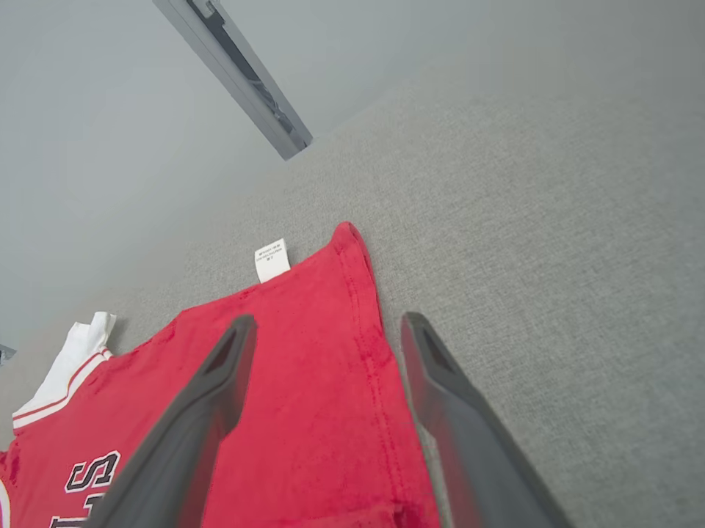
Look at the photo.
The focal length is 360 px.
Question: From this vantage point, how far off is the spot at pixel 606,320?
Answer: 15.0 centimeters.

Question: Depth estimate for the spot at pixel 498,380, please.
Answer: 15.4 centimeters.

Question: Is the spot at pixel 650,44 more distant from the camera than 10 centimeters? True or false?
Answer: True.

